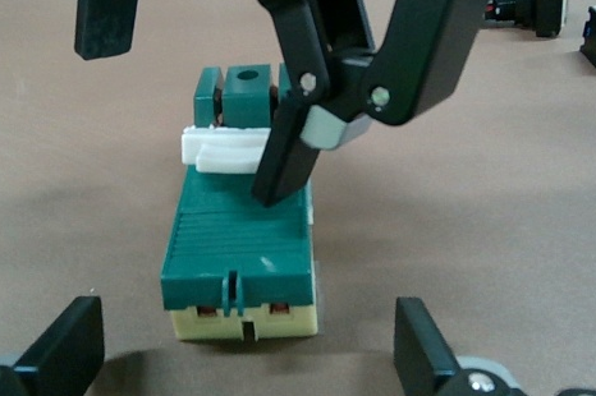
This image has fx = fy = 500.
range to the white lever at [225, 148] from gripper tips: 0.060 metres
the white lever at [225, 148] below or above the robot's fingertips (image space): above
